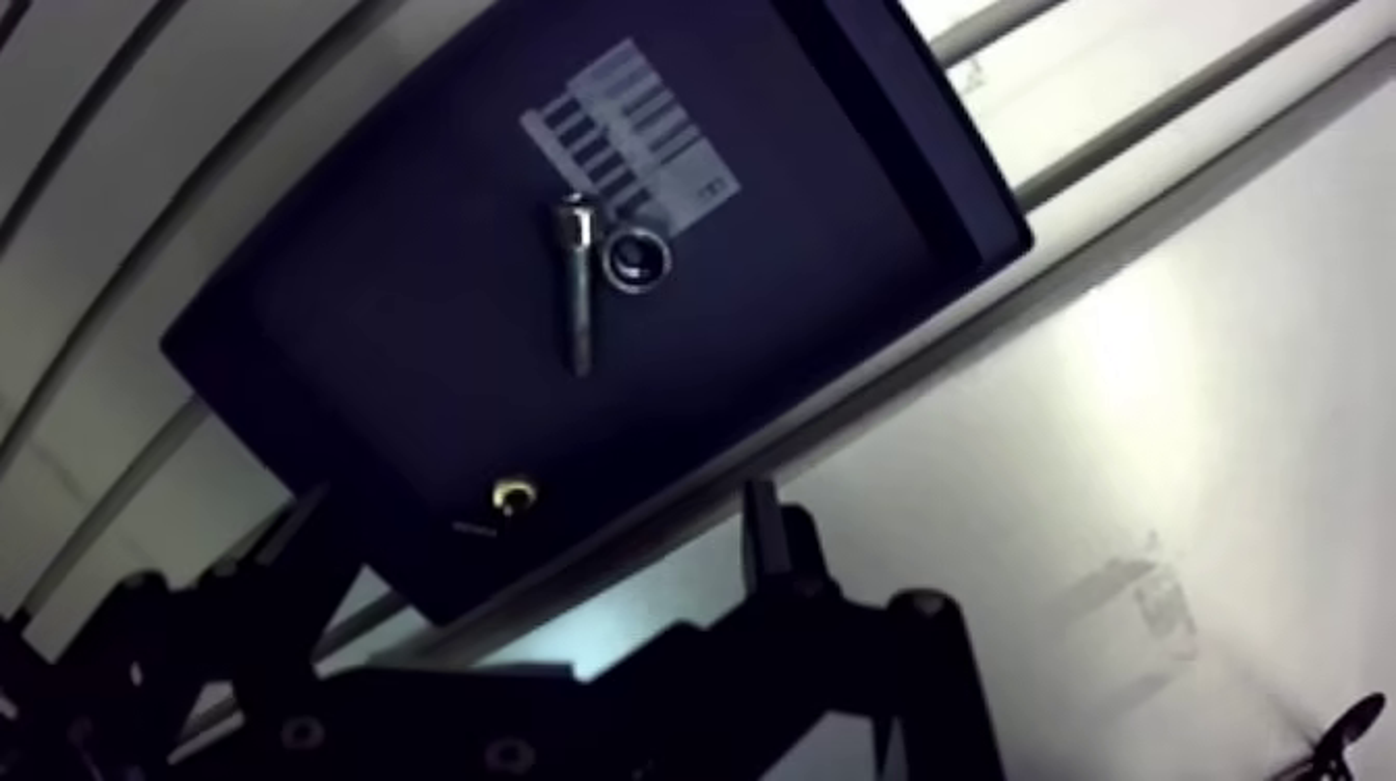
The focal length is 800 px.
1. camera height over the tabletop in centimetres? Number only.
20.9
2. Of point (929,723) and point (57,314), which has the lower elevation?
point (57,314)
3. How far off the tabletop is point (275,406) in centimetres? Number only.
1.5
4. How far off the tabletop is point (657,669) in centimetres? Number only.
13.4
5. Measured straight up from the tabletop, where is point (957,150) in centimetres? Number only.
2.0
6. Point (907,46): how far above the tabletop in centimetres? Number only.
2.1
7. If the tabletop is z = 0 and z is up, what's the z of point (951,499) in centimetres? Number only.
0.0
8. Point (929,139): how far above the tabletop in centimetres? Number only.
2.0
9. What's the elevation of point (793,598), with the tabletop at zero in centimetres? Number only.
11.4
